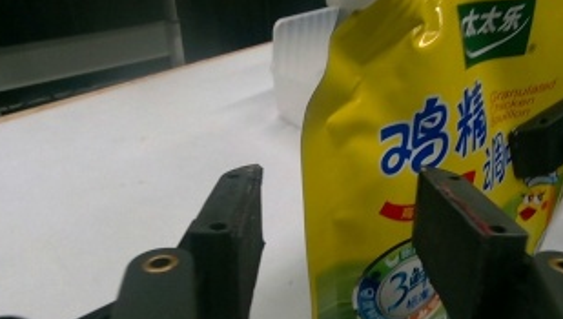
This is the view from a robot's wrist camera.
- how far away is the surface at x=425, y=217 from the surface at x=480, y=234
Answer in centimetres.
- That's roughly 2.4 centimetres.
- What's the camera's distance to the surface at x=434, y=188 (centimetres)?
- It's 8.7 centimetres away.
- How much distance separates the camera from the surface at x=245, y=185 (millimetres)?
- The depth is 94 millimetres.
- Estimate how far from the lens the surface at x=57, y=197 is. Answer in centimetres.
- Close to 37.3 centimetres.
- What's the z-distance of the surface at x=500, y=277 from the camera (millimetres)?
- I'd say 70 millimetres.
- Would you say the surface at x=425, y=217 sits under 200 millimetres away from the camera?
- yes
